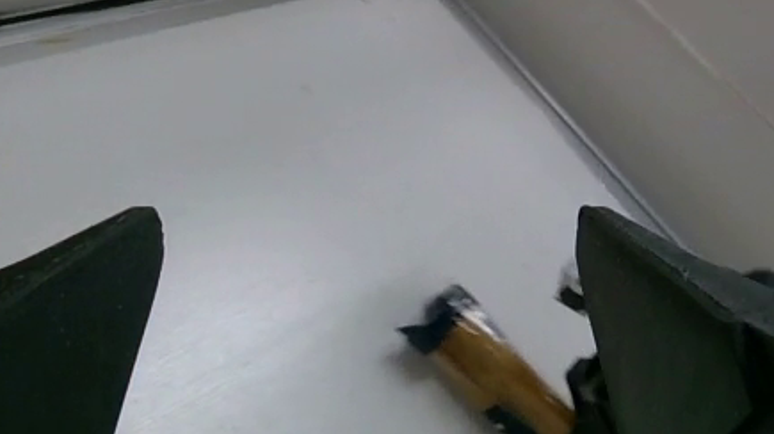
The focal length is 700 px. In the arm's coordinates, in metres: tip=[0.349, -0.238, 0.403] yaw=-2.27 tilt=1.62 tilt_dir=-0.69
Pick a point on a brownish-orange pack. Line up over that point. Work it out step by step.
Brownish-orange pack: pixel (502, 381)
Going straight down, the gripper lands: below the image
Gap right in the image ≈ 0.245 m
Gap up in the image ≈ 0.139 m
Image right, in the arm's axes = (cos(yaw), sin(yaw)) = (cos(-2.27), sin(-2.27)) = (-0.644, -0.765)
Image up, in the arm's axes = (-sin(yaw), cos(yaw)) = (0.765, -0.644)
Move = gap right · image right + gap up · image up = 0.245 · (-0.644, -0.765) + 0.139 · (0.765, -0.644) = (-0.051, -0.277) m
Goal = tip + move = (0.349, -0.238) + (-0.051, -0.277) = (0.298, -0.515) m
Length of the move = √((-0.051)² + (-0.277)²) = 0.282 m
Lined up to begin with (within 0.02 m)? 0.282 ≥ 0.02, so no
